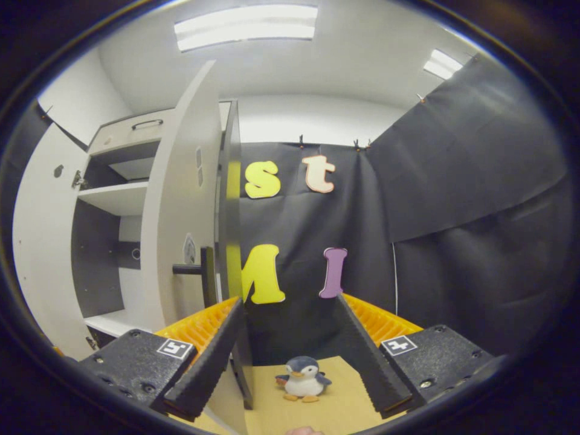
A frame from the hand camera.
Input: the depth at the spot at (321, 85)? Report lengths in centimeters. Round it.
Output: I'd estimate 136 centimeters.
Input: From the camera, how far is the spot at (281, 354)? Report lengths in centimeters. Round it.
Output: 79 centimeters from the camera.
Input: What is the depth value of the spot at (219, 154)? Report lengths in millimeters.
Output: Maybe 424 millimeters.
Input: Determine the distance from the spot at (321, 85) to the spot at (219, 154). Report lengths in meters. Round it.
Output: I get 1.57 meters.
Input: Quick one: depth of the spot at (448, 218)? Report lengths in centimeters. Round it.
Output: Estimated at 61 centimeters.
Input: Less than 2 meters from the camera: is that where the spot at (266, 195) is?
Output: Yes
